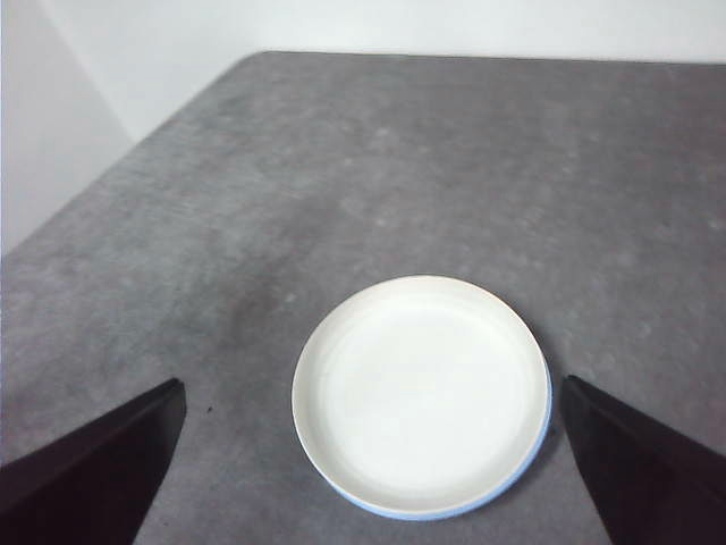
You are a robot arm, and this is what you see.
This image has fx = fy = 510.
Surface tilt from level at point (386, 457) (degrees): 4
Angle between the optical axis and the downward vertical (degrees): 44
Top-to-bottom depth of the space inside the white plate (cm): 2.0
